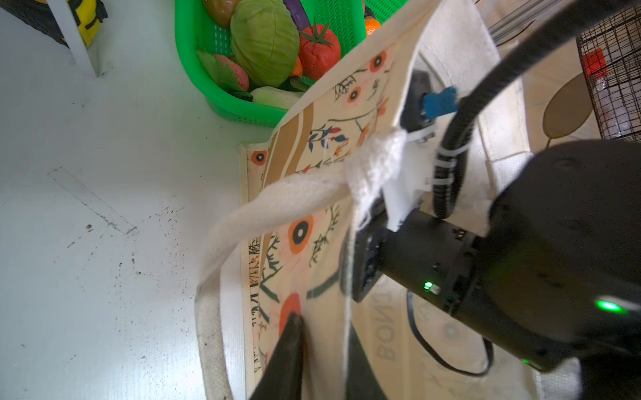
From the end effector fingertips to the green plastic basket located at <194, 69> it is 24.3 centimetres.
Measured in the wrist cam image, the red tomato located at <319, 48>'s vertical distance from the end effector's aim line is 12.9 centimetres up.
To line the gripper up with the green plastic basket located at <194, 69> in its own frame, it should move 12.0 centimetres left and 9.7 centimetres up.
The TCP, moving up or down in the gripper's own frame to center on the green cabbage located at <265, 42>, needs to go 12.7 centimetres up.
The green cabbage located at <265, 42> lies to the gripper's left.
